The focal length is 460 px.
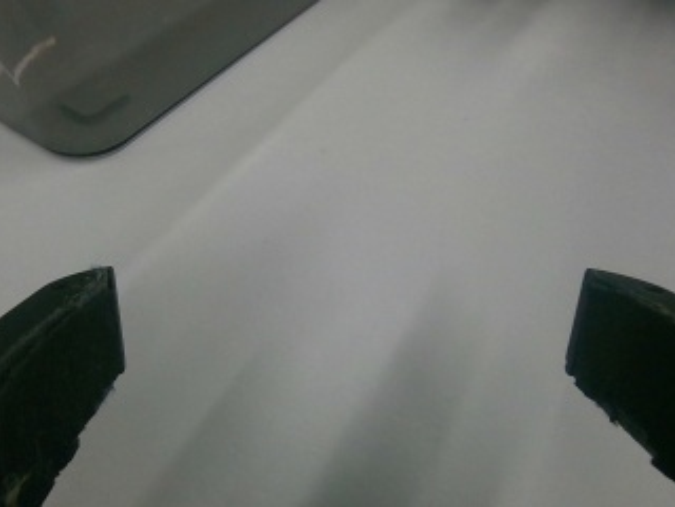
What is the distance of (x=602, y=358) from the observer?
3.24 inches

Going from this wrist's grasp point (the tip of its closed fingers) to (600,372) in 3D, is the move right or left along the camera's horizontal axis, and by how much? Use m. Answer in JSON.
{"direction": "right", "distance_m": 0.045}

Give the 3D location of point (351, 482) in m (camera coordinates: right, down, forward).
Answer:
(0.004, 0.063, 0.127)

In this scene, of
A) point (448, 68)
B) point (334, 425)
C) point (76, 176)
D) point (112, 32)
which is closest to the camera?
point (334, 425)

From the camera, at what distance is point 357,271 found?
16.5cm

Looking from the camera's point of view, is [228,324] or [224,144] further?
[224,144]

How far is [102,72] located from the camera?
196 millimetres

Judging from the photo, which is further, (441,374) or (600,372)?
(441,374)

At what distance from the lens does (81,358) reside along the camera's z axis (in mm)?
69

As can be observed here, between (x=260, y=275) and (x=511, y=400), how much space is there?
0.09m

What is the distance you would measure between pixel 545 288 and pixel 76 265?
166 millimetres

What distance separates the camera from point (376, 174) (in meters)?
0.19

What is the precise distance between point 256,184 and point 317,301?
55mm

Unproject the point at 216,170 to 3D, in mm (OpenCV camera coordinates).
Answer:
(-49, -33, 179)

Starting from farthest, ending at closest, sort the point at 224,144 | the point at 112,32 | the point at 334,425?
the point at 112,32, the point at 224,144, the point at 334,425

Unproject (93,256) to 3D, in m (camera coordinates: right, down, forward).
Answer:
(-0.083, 0.001, 0.150)

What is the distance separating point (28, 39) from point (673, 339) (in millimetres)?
259

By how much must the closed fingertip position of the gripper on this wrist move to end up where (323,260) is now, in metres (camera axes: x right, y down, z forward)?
(-0.006, -0.005, 0.051)

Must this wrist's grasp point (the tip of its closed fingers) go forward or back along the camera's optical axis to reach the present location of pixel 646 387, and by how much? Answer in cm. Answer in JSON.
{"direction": "back", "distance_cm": 3.9}

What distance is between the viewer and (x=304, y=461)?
127 mm

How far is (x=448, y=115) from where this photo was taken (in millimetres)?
221

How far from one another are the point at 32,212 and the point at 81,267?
1.21 inches

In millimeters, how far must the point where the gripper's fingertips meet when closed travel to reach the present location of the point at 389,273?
55

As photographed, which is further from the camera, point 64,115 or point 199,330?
point 64,115

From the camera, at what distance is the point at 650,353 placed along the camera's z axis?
2.93 inches

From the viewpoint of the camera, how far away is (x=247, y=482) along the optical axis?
4.80 inches

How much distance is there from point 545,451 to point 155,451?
114mm
